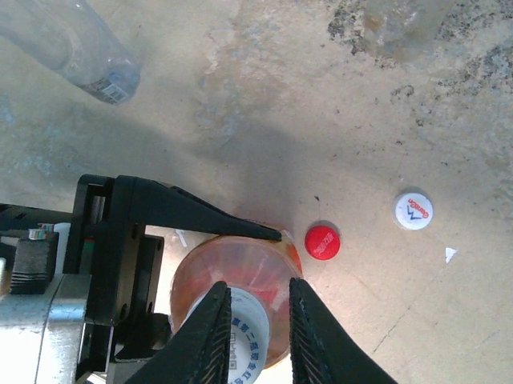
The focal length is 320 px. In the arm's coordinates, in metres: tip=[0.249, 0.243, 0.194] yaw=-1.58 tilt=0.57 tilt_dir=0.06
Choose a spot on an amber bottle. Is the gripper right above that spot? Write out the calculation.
Amber bottle: pixel (241, 268)
Spot straight below the gripper: (266, 271)
Gap right in the picture ≈ -0.012 m
Gap up in the picture ≈ 0.002 m
Picture right, in the arm's axes = (cos(yaw), sin(yaw)) = (cos(-1.58), sin(-1.58)) = (-0.009, -1.000)
Picture up, in the arm's axes = (-sin(yaw), cos(yaw)) = (1.000, -0.009)
Move = gap right × picture right + gap up × picture up = -0.012 × (-0.009, -1.000) + 0.002 × (1.000, -0.009) = (0.002, 0.012) m
Target = tip + move = (0.249, 0.243) + (0.002, 0.012) = (0.251, 0.255) m
Distance to move = √(0.002² + 0.012²) = 0.012 m
Lined up (within 0.02 m)? 0.012 < 0.02, so yes
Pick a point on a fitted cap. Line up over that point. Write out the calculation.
Fitted cap: pixel (242, 340)
Spot straight below the gripper: (266, 271)
Gap right in the picture ≈ -0.007 m
Gap up in the picture ≈ -0.013 m
Picture right, in the arm's axes = (cos(yaw), sin(yaw)) = (cos(-1.58), sin(-1.58)) = (-0.009, -1.000)
Picture up, in the arm's axes = (-sin(yaw), cos(yaw)) = (1.000, -0.009)
Move = gap right × picture right + gap up × picture up = -0.007 × (-0.009, -1.000) + (-0.013) × (1.000, -0.009) = (-0.013, 0.007) m
Target = tip + move = (0.249, 0.243) + (-0.013, 0.007) = (0.236, 0.250) m
Distance to move = √((-0.013)² + 0.007²) = 0.015 m
Lined up to begin with (within 0.02 m)? 0.015 < 0.02, so yes
